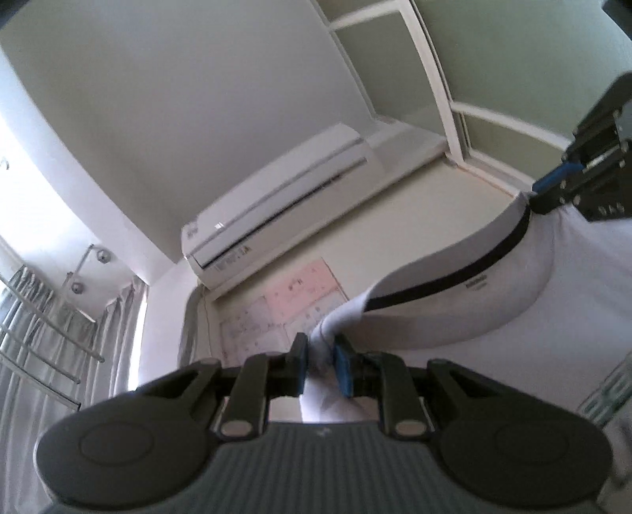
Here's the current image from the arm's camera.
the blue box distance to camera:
Not in the image
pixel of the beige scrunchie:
Not found
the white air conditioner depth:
1.45 m
